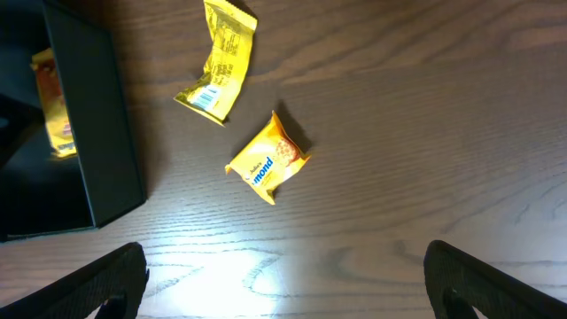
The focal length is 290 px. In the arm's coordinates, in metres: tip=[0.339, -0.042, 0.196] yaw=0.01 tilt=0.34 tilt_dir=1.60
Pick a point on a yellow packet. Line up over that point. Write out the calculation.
Yellow packet: pixel (270, 159)
Where the gripper would land: (283, 177)
Error right in the image ≈ -0.012 m
Error up in the image ≈ 0.016 m
Image right, in the arm's axes = (cos(yaw), sin(yaw)) = (cos(0.01), sin(0.01)) = (1.000, 0.010)
Image up, in the arm's axes = (-sin(yaw), cos(yaw)) = (-0.010, 1.000)
Move = error right · image right + error up · image up = -0.012 · (1.000, 0.010) + 0.016 · (-0.010, 1.000) = (-0.012, 0.016) m
New position = tip + move = (0.339, -0.042) + (-0.012, 0.016) = (0.327, -0.026) m
Distance to move = √((-0.012)² + 0.016²) = 0.02000 m
Lined up before the move (within 0.02 m)? 0.02000 ≥ 0.02, so no
